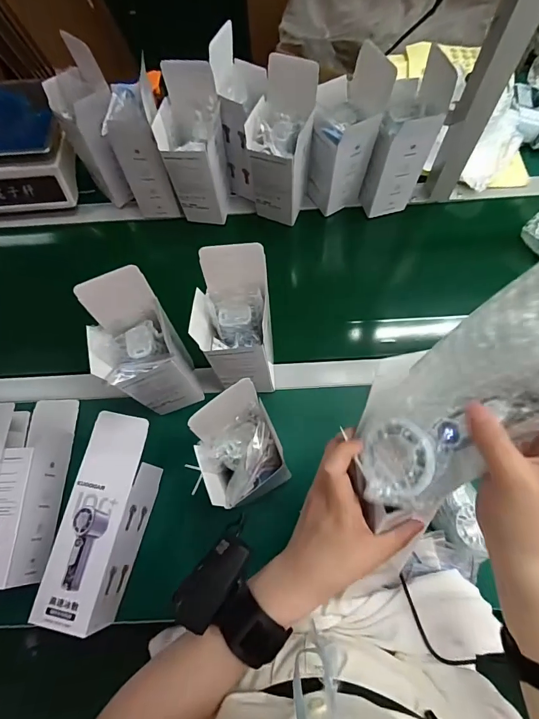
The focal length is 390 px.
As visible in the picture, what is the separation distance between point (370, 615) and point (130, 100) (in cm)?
73.5

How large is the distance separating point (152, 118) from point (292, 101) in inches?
7.93

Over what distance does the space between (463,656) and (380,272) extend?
696mm

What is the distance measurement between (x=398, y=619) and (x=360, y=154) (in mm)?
607

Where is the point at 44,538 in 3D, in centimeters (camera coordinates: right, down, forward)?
(-29.4, 23.4, 50.4)

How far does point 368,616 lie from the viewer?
0.39m

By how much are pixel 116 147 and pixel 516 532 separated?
0.68 meters

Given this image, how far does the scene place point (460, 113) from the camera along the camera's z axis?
57.6 centimetres

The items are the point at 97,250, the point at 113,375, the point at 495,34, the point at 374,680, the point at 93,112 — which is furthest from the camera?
the point at 97,250

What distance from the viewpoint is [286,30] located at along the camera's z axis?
1.39 meters

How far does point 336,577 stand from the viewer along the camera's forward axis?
0.974 ft

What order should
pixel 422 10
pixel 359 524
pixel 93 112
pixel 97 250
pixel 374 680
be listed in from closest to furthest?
1. pixel 359 524
2. pixel 374 680
3. pixel 93 112
4. pixel 97 250
5. pixel 422 10

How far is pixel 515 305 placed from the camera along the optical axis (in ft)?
0.69

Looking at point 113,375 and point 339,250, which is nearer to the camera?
point 113,375

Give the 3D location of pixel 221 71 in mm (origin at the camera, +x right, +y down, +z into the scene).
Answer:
(-68, -408, 546)

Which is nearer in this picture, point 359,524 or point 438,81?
point 359,524

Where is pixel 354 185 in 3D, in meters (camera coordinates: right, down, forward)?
(0.148, -0.303, 0.670)

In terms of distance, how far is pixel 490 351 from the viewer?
220 mm

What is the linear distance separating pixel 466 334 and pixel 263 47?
281.2cm

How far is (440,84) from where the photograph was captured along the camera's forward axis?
1.652ft

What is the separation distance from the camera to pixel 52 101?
0.60m

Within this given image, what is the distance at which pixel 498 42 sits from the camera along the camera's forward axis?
47.0 centimetres

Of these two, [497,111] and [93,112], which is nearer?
[93,112]
